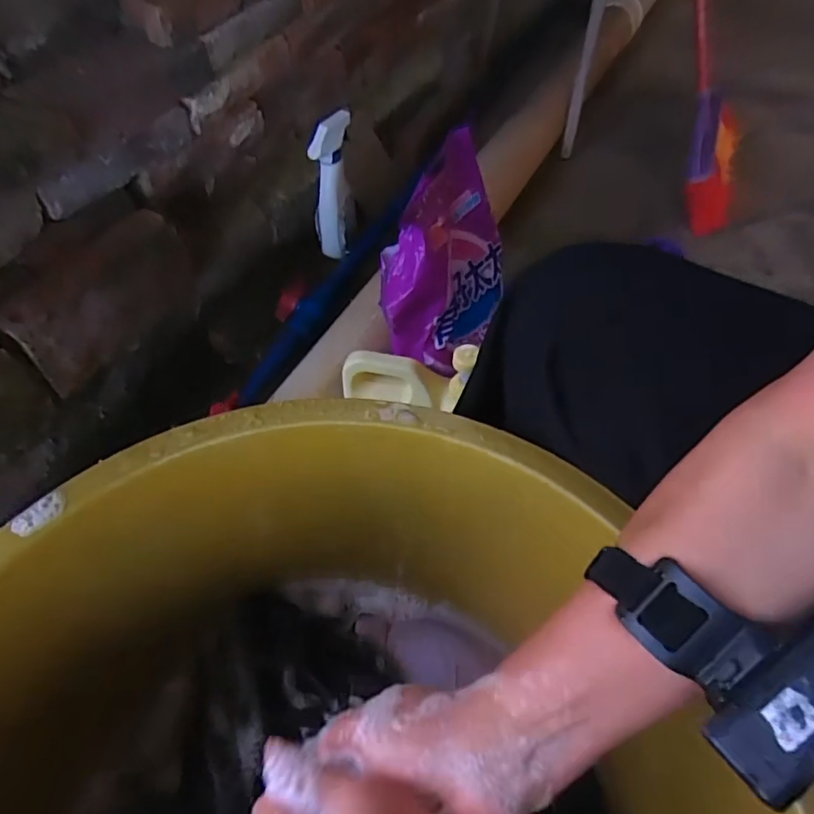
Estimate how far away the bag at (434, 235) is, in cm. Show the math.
Edges: (452, 132), (450, 375)
Actual size: about 30.6 cm
Size in the image = sqrt((452 - 450)^2 + (375 - 132)^2) = 243 px
Focal length: about 560 px
Distance from the camera = focal length * actual size / size in the image = 560 * 30.6 / 243 = 70.5 cm
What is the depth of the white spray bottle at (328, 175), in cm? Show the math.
Edges: (336, 111), (332, 259)
Actual size: about 22.8 cm
Size in the image = sqrt((336 - 332)^2 + (259 - 111)^2) = 148 px
Distance from the camera = focal length * actual size / size in the image = 560 * 22.8 / 148 = 86.3 cm
